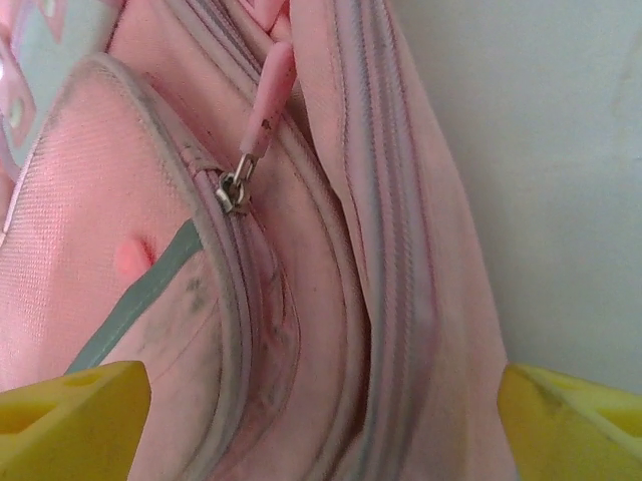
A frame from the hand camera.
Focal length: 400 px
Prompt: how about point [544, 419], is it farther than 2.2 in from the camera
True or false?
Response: True.

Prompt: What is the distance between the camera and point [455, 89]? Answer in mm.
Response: 124 mm.

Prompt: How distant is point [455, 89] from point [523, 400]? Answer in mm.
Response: 91 mm.

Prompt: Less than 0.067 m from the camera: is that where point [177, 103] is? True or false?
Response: False.

